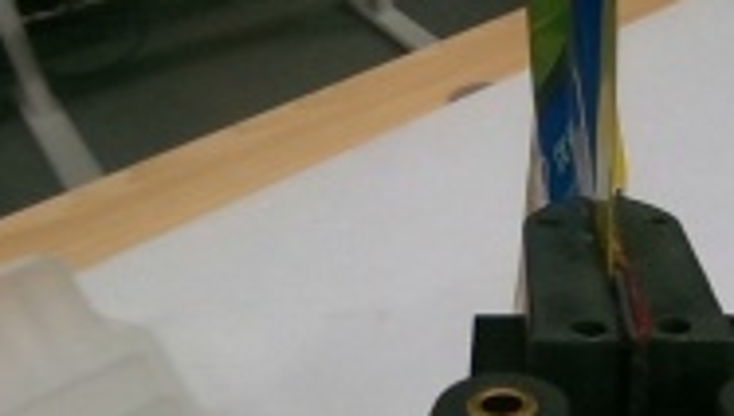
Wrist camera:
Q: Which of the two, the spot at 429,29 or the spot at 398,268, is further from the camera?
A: the spot at 429,29
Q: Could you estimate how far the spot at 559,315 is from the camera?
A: 83mm
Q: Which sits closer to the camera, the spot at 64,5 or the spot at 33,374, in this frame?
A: the spot at 33,374
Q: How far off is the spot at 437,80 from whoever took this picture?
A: 599mm
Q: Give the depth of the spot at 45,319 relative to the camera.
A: 338mm
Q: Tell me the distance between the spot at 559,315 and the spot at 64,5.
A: 2077mm
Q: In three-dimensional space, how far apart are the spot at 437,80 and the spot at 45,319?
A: 336mm
